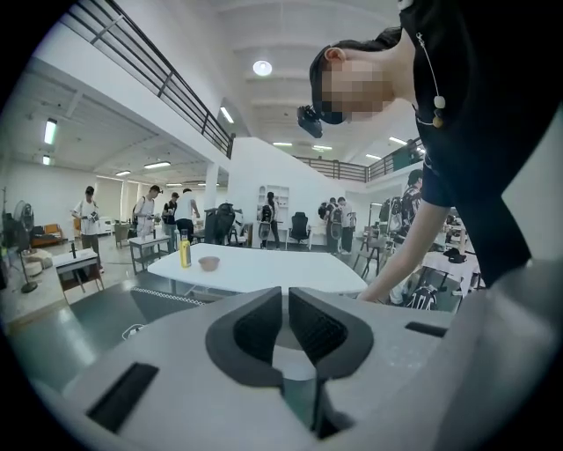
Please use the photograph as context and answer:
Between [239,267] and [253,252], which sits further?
[253,252]

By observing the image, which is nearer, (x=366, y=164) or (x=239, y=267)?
(x=239, y=267)

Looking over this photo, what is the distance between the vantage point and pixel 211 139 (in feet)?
10.074

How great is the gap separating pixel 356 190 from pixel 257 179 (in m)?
4.036

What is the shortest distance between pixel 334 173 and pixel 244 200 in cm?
378.1

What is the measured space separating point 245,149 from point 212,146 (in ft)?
4.128

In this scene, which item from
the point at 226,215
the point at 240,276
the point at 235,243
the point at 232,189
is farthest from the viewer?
the point at 232,189

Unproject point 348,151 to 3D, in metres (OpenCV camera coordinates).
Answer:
(3.675, -3.968, 6.384)

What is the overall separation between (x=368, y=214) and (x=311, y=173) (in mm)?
3714

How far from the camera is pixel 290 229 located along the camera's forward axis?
12.373ft

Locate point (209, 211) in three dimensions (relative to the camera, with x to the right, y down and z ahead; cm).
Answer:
(-161.8, -24.1, 273.8)

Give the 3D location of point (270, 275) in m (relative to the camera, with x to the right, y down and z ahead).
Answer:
(-0.063, 0.280, 0.674)

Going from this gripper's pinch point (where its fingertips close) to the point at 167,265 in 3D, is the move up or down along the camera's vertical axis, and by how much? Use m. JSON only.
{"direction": "down", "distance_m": 0.180}

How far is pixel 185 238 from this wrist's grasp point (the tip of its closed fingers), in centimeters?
71.1

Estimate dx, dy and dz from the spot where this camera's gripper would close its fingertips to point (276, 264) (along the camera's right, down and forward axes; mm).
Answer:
(-45, 219, 723)

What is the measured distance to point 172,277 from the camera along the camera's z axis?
0.491m

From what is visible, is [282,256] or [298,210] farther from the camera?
[298,210]

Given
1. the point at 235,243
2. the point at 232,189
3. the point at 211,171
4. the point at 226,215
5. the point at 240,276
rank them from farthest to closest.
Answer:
the point at 232,189 > the point at 211,171 > the point at 235,243 > the point at 226,215 > the point at 240,276

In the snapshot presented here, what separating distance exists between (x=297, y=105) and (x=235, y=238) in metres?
5.622

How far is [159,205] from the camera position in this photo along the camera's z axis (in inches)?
200.38

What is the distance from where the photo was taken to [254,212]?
3.782 metres

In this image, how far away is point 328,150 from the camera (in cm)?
701.6

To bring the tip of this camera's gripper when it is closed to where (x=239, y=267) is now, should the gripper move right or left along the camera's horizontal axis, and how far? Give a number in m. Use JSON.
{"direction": "left", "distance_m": 0.255}

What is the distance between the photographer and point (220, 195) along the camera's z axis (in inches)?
220.19

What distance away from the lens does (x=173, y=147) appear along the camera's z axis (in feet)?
7.872

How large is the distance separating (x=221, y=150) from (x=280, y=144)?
4605 millimetres

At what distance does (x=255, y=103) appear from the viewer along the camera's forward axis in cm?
432.2
